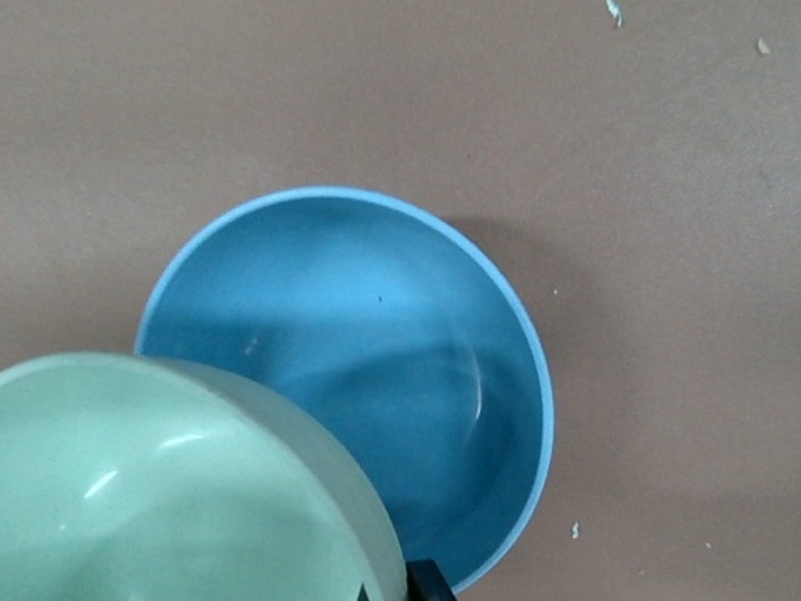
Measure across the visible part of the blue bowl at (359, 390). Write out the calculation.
True size: about 12.3 cm
Edges: (209, 224), (545, 481)
Size in the image = sqrt((545 - 209)^2 + (481 - 224)^2) = 423 px
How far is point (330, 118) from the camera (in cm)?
21.6
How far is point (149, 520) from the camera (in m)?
0.176
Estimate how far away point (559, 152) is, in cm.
20.4
